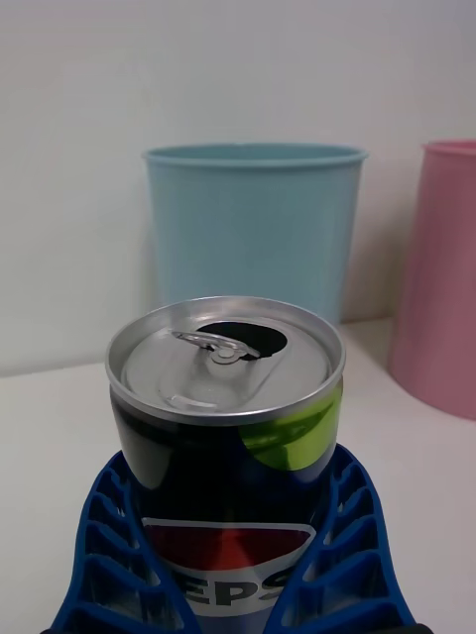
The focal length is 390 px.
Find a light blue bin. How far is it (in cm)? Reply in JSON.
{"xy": [292, 223], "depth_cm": 24.5}
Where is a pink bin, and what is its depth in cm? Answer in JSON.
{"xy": [433, 347], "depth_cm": 35.1}
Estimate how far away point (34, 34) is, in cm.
30.4
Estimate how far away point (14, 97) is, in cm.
31.9
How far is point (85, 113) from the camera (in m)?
0.337
